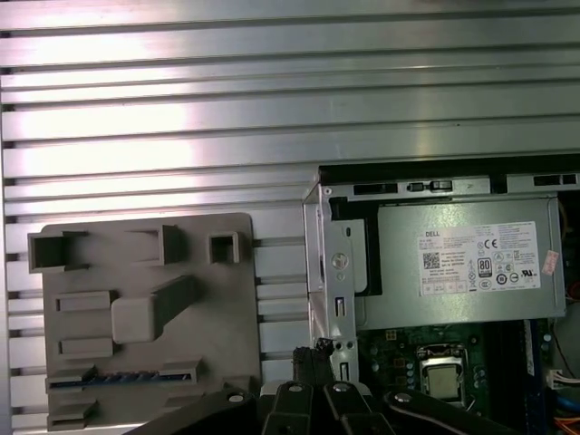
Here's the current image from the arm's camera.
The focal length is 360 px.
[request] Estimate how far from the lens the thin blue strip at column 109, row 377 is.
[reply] 35.9 cm.
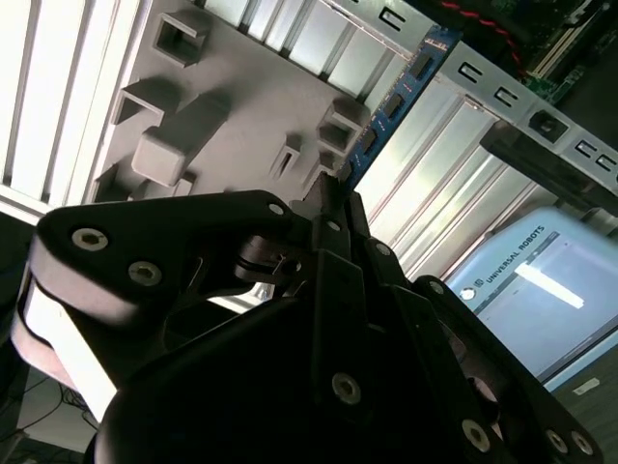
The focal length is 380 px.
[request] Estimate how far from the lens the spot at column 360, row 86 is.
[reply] 34.0 cm.
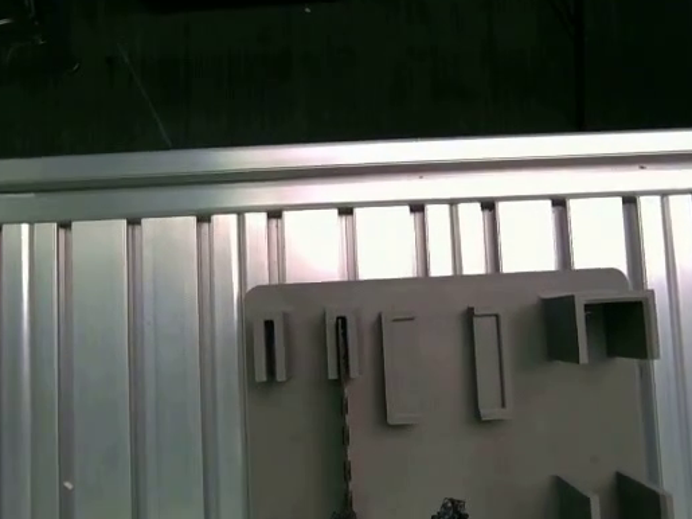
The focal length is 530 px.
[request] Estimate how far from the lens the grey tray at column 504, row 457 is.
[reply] 27.6 cm.
